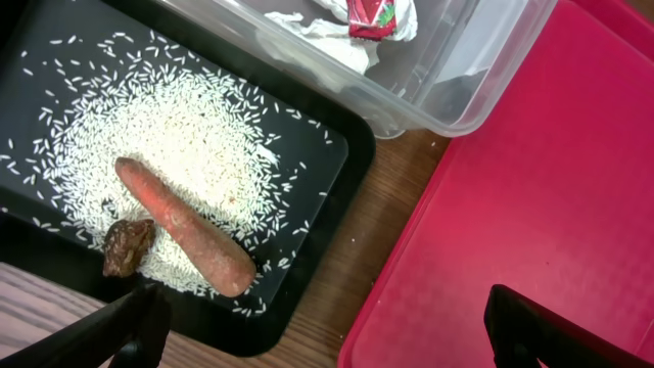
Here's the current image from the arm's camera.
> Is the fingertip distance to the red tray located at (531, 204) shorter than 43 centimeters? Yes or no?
Yes
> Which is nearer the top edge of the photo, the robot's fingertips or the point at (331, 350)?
The robot's fingertips.
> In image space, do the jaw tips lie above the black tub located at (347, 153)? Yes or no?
No.
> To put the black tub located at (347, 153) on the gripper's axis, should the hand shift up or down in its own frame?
Down.
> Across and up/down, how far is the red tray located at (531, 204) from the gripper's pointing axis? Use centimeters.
18.3 centimeters right and 7.4 centimeters down.
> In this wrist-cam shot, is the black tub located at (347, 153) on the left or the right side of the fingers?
Right!
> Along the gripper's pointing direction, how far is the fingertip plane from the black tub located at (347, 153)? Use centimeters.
Roughly 17.8 centimeters.
